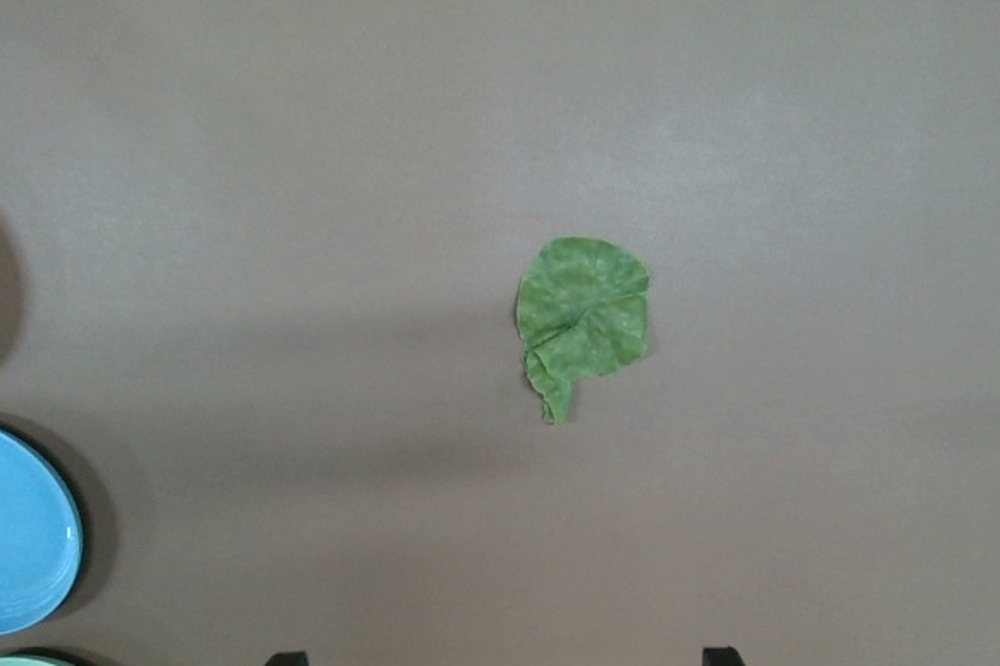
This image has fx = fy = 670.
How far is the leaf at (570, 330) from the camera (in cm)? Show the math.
True size ~ 9.9 cm
Edge pixels: (520, 330), (646, 330)
Apparent size = 646 - 520 = 126 px
Depth = focal length * true size / apparent size = 670 * 9.9 / 126 = 52.6 cm
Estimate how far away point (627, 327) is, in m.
0.527
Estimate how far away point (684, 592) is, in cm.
58.3
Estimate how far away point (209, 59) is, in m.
0.486
